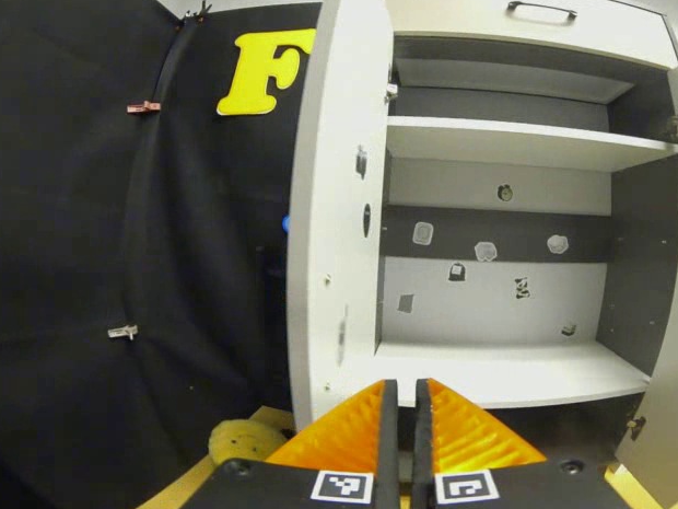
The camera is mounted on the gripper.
more distant: pixel (435, 257) or pixel (130, 315)	Pixel (130, 315).
farther target (pixel (207, 101), pixel (544, 74))	Pixel (207, 101).
lens-to-pixel (624, 373) distance	454mm.
true distance pixel (435, 257) to pixel (199, 266)	618mm.
pixel (674, 139) depth value	329mm.
distance from pixel (624, 373) to pixel (207, 101)	1238mm.
